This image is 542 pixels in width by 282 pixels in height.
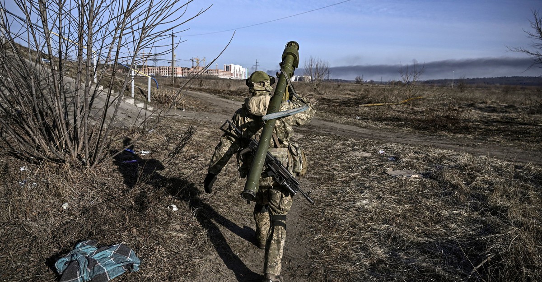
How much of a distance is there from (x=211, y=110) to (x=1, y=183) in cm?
1075

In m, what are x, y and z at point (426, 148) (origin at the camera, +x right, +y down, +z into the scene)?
(4.09, 0.19, 8.72)

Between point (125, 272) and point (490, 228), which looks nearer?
point (125, 272)

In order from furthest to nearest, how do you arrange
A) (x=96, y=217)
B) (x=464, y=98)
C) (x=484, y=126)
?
(x=464, y=98)
(x=484, y=126)
(x=96, y=217)

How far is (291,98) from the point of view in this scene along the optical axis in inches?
134

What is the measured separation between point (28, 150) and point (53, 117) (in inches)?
19.2

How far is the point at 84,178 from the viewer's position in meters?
4.20

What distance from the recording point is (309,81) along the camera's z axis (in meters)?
29.9

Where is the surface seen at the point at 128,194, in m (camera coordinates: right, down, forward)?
(-1.69, 0.63, 3.94)

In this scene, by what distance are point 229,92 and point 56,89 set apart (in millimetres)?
22460

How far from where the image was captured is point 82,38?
3.75 meters

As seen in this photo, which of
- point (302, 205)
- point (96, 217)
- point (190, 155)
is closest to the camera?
point (96, 217)

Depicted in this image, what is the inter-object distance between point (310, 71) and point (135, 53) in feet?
81.8

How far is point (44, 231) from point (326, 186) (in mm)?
4263

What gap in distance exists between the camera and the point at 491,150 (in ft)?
30.4

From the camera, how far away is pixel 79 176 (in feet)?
13.6

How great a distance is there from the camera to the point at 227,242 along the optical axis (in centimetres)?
385

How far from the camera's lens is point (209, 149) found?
7625 mm

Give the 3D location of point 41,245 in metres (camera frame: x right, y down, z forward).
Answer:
(-2.08, 0.95, 3.02)

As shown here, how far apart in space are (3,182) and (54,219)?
98 centimetres

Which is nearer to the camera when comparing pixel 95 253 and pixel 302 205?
pixel 95 253

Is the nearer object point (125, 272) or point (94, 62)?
point (125, 272)

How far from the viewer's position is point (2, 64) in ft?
11.6
